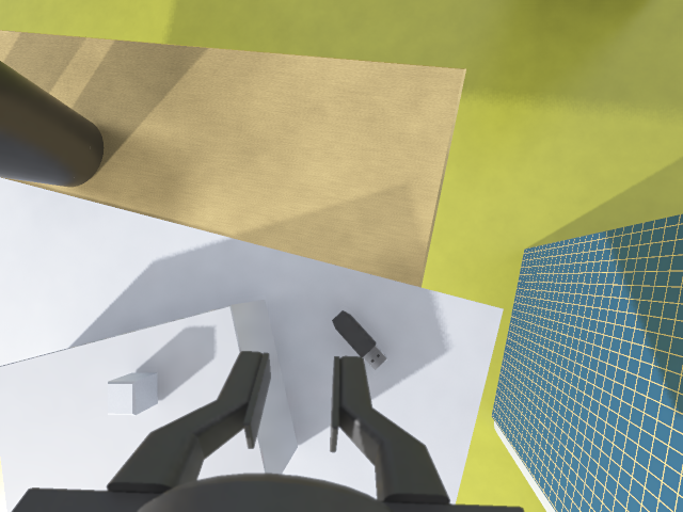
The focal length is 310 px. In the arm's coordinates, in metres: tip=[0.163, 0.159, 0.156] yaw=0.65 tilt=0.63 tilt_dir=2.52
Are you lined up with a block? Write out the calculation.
Block: pixel (132, 394)
Going straight down, the gripper lands at: (343, 328)
Error right in the image ~ -0.108 m
Error up in the image ~ -0.036 m
Image right, in the arm's axes = (cos(yaw), sin(yaw)) = (cos(0.65), sin(0.65)) = (0.796, 0.605)
Image up, in the arm's axes = (-sin(yaw), cos(yaw)) = (-0.605, 0.796)
Move = error right * image right + error up * image up = -0.108 * (0.796, 0.605) + (-0.036) * (-0.605, 0.796) = (-0.064, -0.094) m
Target = tip + move = (0.163, 0.159) + (-0.064, -0.094) = (0.099, 0.065) m
Length of the move = sqrt((-0.064)**2 + (-0.094)**2) = 0.114 m
Lined up (within 0.02 m)? 0.114 >= 0.02, so no
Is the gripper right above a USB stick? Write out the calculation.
USB stick: pixel (359, 339)
Going straight down, the gripper lands at: (343, 328)
Error right in the image ~ 0.011 m
Error up in the image ~ -0.007 m
Image right, in the arm's axes = (cos(yaw), sin(yaw)) = (cos(0.65), sin(0.65)) = (0.796, 0.605)
Image up, in the arm's axes = (-sin(yaw), cos(yaw)) = (-0.605, 0.796)
Move = error right * image right + error up * image up = 0.011 * (0.796, 0.605) + (-0.007) * (-0.605, 0.796) = (0.013, 0.001) m
Target = tip + move = (0.163, 0.159) + (0.013, 0.001) = (0.176, 0.160) m
Length of the move = sqrt(0.013**2 + 0.001**2) = 0.013 m
Lined up (within 0.02 m)? 0.013 < 0.02, so yes
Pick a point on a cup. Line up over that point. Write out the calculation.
Cup: pixel (44, 136)
Going straight down, the gripper lands at: (343, 328)
Error right in the image ~ -0.217 m
Error up in the image ~ 0.123 m
Image right, in the arm's axes = (cos(yaw), sin(yaw)) = (cos(0.65), sin(0.65)) = (0.796, 0.605)
Image up, in the arm's axes = (-sin(yaw), cos(yaw)) = (-0.605, 0.796)
Move = error right * image right + error up * image up = -0.217 * (0.796, 0.605) + 0.123 * (-0.605, 0.796) = (-0.247, -0.033) m
Target = tip + move = (0.163, 0.159) + (-0.247, -0.033) = (-0.084, 0.126) m
Length of the move = sqrt((-0.247)**2 + (-0.033)**2) = 0.249 m
Lined up to begin with (within 0.02 m)? 0.249 >= 0.02, so no
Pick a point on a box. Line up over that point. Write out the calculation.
Box: pixel (94, 444)
Going straight down, the gripper lands at: (343, 328)
Error right in the image ~ -0.149 m
Error up in the image ~ -0.079 m
Image right, in the arm's axes = (cos(yaw), sin(yaw)) = (cos(0.65), sin(0.65)) = (0.796, 0.605)
Image up, in the arm's axes = (-sin(yaw), cos(yaw)) = (-0.605, 0.796)
Move = error right * image right + error up * image up = -0.149 * (0.796, 0.605) + (-0.079) * (-0.605, 0.796) = (-0.071, -0.153) m
Target = tip + move = (0.163, 0.159) + (-0.071, -0.153) = (0.092, 0.006) m
Length of the move = sqrt((-0.071)**2 + (-0.153)**2) = 0.169 m
Lined up to begin with (within 0.02 m)? 0.169 >= 0.02, so no
